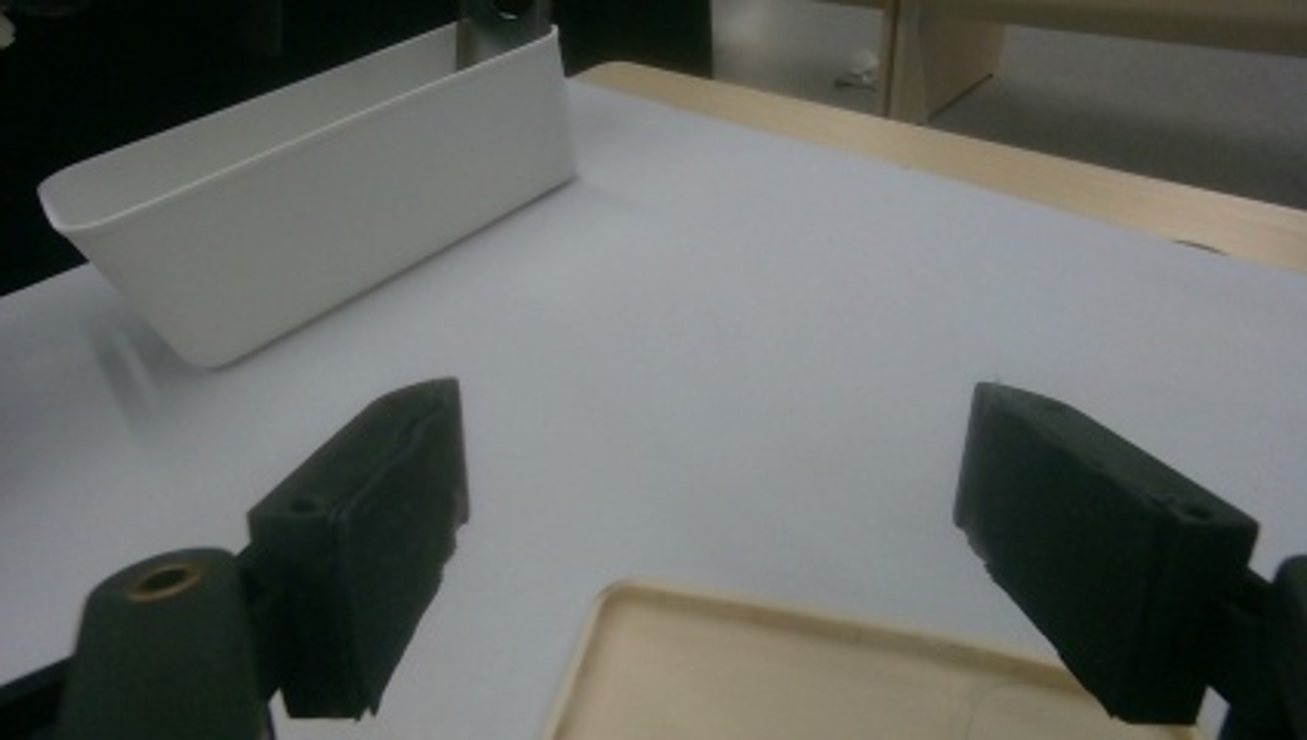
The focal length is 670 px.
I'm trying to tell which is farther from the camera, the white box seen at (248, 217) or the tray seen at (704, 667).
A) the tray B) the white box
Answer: B
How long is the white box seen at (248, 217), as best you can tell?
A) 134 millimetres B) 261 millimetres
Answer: B
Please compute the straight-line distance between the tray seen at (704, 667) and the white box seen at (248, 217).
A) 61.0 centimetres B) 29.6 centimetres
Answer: B
